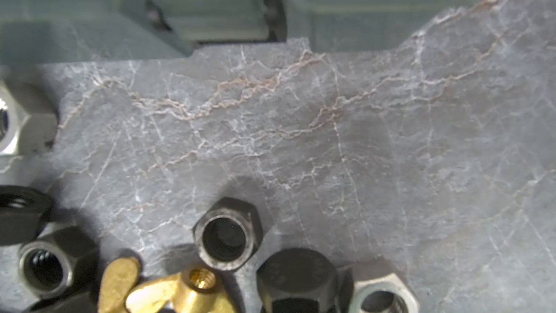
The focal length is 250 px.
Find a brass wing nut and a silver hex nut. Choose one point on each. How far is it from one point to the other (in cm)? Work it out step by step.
Brass wing nut: pixel (193, 288), depth: about 8.5 cm
Silver hex nut: pixel (378, 301), depth: about 9.5 cm
Gap across the image: about 6.6 cm
Depth gap = 9.5 - 8.5 = 1.0 cm
Straight-line distance = sqrt(gap across the image^2 + depth gap^2) = sqrt(6.6^2 + 1.0^2) = 6.7 cm
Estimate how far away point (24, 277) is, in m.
0.09
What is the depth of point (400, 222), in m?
0.09
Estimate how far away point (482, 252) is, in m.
0.09
